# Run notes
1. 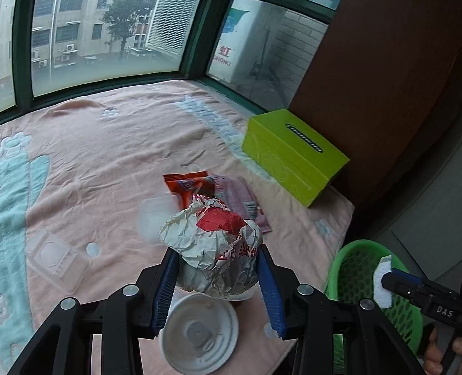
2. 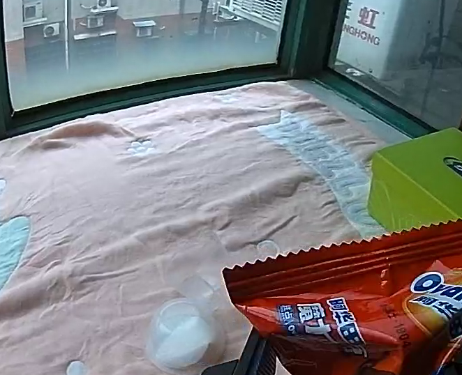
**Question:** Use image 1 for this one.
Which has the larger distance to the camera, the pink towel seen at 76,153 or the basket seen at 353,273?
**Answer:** The basket.

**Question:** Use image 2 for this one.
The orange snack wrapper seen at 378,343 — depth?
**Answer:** About 9.1 centimeters.

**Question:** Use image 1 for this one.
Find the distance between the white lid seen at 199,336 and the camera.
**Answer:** About 18.5 centimeters.

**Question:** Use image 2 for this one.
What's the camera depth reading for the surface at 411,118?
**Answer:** About 72.9 centimeters.

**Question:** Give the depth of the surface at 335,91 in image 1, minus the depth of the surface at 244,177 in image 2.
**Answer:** -13.4 centimeters.

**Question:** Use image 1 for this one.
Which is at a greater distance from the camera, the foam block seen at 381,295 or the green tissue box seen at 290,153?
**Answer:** The green tissue box.

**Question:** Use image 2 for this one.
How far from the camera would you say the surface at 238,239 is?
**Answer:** About 46.2 centimeters.

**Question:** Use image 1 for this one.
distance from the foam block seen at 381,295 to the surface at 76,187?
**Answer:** About 43.9 centimeters.

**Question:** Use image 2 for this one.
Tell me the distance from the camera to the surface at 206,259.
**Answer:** About 43.6 centimeters.

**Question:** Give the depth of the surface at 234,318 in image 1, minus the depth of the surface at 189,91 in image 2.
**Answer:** -58.5 centimeters.

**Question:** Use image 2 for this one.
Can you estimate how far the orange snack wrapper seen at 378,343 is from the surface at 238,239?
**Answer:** About 37.2 centimeters.

